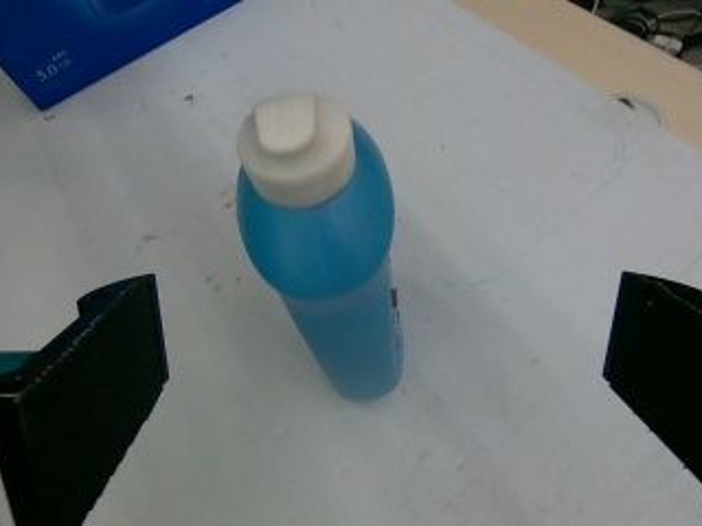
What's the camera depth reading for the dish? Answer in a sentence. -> This photo doesn't show any dish.
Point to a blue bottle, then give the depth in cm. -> column 336, row 257, 13.8 cm
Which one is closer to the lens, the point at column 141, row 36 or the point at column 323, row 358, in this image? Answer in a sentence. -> Looking at the point at column 141, row 36 and the point at column 323, row 358, what sits nearer the lens is the point at column 323, row 358.
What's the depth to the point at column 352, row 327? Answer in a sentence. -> Seen from the camera, the point at column 352, row 327 lies at a depth of 17.5 cm.
